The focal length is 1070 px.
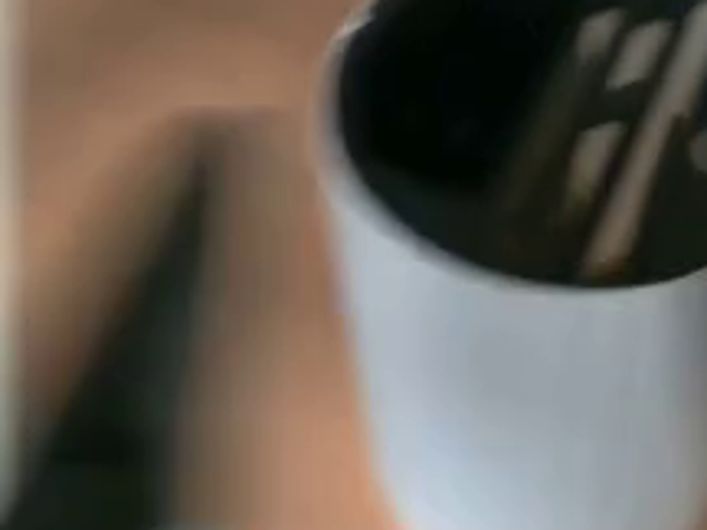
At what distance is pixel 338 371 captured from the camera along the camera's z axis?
0.501 metres

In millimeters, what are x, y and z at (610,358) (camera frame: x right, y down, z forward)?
(71, 25, 291)

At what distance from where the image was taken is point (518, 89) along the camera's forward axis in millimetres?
328

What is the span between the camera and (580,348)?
0.290 metres

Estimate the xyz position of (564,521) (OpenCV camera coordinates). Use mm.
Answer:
(73, 88, 370)

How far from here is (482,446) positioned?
34.2 centimetres

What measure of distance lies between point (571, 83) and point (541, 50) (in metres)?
0.023

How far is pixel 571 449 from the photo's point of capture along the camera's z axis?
331 millimetres

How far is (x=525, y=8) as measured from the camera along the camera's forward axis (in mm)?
329

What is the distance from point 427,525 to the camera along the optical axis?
16.39 inches

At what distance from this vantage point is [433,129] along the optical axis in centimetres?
32.8

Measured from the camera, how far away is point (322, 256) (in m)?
0.545

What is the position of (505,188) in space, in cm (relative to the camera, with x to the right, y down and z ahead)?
(4.5, -2.2, 30.5)

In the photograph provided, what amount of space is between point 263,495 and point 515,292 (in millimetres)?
224
